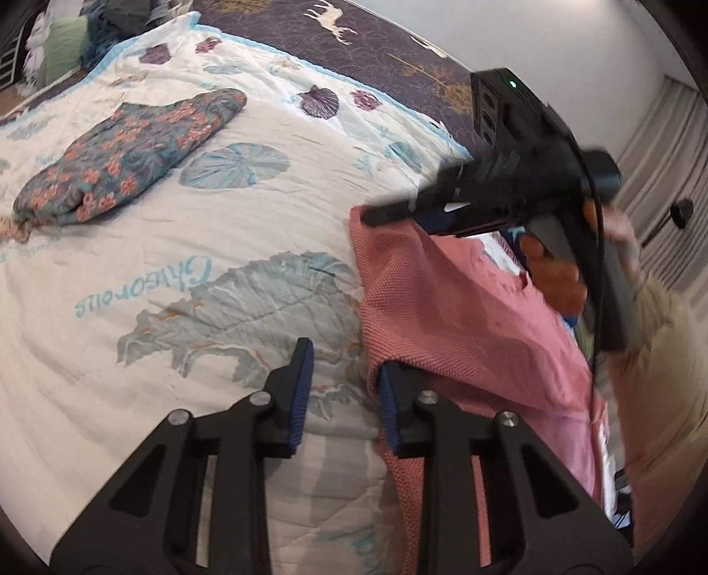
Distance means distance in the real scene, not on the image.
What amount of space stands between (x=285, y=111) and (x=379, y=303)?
0.404m

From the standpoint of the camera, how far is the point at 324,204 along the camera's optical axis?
21.6 centimetres

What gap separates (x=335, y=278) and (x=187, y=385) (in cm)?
10.1

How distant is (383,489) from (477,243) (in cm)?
28.9

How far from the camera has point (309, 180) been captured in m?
0.236

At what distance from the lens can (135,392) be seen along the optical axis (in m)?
0.080

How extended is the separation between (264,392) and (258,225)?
121 mm

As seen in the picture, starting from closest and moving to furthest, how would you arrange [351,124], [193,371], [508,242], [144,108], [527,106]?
[193,371] → [527,106] → [144,108] → [508,242] → [351,124]

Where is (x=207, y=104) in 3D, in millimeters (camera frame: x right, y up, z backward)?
(-187, 244, -285)

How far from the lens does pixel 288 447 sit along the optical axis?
67 millimetres

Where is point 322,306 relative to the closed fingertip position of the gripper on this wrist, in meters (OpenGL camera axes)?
(-0.010, 0.021, -0.014)

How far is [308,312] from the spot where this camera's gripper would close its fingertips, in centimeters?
2.6

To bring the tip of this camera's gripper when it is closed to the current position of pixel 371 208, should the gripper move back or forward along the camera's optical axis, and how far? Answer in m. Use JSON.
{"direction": "forward", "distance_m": 0.047}

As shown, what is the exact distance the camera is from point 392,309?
0.468ft

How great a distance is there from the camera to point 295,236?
176 millimetres

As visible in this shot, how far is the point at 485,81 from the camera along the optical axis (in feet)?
0.430

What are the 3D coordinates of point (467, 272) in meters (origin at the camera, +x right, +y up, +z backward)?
(0.119, 0.008, -0.242)

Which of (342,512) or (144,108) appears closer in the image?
(342,512)

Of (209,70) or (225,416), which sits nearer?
(225,416)

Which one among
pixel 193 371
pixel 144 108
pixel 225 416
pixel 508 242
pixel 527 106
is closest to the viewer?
pixel 225 416

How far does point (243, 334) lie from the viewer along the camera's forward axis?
11.6cm

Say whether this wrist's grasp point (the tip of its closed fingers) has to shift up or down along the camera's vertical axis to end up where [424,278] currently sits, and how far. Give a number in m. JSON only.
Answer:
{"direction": "up", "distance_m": 0.036}

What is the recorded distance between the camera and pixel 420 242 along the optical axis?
6.90 inches

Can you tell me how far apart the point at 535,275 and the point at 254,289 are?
0.588 ft

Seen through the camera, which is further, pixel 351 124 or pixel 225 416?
pixel 351 124

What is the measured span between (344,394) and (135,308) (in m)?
0.110

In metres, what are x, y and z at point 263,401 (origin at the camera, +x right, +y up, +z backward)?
(-0.025, -0.038, -0.078)
